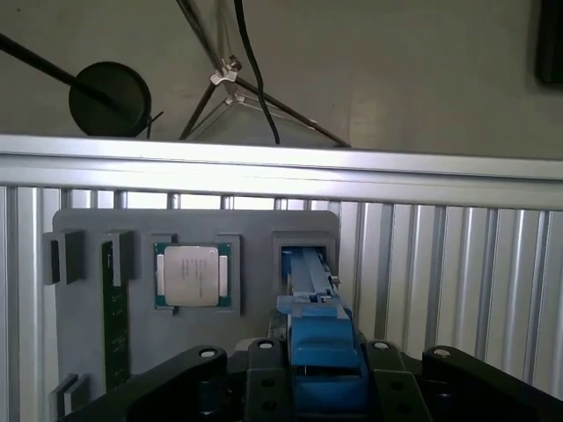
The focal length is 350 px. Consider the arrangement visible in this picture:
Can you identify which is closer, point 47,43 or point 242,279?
point 242,279

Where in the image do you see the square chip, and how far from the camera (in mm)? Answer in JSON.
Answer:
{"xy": [191, 274], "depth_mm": 236}

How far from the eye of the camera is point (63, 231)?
23.6 centimetres

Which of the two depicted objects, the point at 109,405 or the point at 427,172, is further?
the point at 427,172

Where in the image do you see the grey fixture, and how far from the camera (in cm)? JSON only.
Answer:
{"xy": [256, 230], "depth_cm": 24.3}

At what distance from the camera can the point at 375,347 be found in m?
0.11

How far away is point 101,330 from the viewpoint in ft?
0.75

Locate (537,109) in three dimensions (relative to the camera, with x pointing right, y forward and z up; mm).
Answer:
(797, 1073, 332)

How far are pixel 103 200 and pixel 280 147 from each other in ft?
0.46

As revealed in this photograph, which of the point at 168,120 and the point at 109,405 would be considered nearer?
the point at 109,405

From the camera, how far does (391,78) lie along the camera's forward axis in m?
1.05

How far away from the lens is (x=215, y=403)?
0.331 feet

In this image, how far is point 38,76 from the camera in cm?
100.6

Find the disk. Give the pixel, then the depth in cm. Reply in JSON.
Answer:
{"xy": [318, 336], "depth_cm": 11.2}

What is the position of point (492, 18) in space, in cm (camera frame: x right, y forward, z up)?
(65.8, 107.4, 61.8)

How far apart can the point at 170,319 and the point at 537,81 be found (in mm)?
1302

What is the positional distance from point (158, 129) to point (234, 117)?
0.729 ft

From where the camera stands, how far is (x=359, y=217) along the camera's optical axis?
0.27 m

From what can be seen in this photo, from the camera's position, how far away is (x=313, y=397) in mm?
98

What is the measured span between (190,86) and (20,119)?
1.656ft
